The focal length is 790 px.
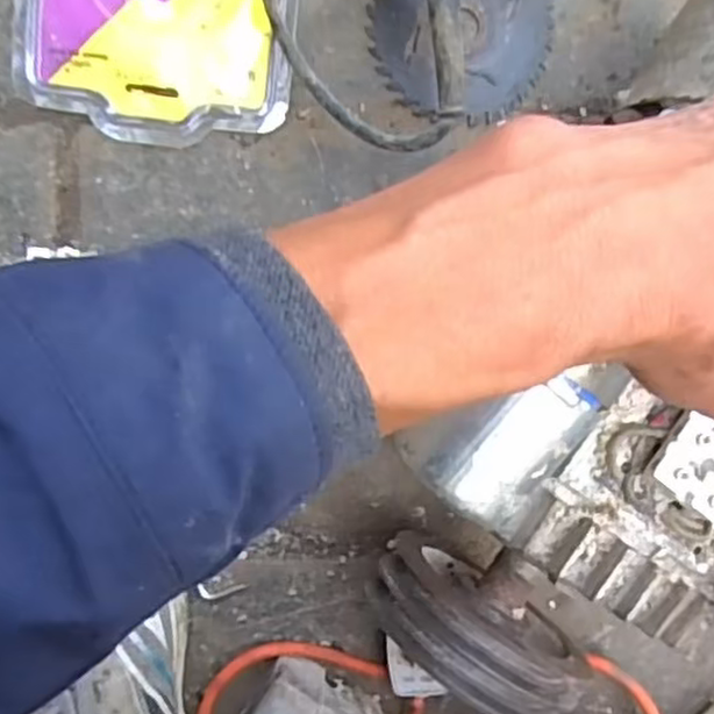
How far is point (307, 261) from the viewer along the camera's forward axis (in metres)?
0.158

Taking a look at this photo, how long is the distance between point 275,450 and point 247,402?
10 millimetres

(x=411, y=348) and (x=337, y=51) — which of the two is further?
(x=337, y=51)

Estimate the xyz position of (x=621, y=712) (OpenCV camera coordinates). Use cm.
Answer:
(16.9, 22.7, 48.6)

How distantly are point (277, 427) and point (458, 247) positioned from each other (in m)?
0.055

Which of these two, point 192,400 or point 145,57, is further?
point 145,57

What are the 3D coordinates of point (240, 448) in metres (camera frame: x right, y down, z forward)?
(-0.021, 0.016, 0.142)

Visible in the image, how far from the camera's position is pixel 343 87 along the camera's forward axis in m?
0.463

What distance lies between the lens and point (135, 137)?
0.457m

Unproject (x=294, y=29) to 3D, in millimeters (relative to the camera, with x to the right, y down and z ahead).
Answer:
(-34, -183, 459)

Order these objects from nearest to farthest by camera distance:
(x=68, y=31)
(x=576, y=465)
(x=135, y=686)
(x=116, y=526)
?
1. (x=116, y=526)
2. (x=576, y=465)
3. (x=135, y=686)
4. (x=68, y=31)

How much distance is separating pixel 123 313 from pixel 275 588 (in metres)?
0.368

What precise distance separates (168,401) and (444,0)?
31.0 centimetres

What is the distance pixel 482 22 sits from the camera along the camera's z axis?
458 mm

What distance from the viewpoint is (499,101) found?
0.462 m

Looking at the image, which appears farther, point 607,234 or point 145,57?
point 145,57

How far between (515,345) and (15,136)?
0.386 metres

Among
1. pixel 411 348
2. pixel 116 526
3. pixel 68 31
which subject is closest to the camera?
pixel 116 526

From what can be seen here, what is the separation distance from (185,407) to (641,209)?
105 millimetres

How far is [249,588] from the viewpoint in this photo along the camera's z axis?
18.89 inches

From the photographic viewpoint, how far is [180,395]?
13.9 cm

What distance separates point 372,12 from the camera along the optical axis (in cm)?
46.1

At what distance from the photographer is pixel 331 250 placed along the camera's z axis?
0.530 ft
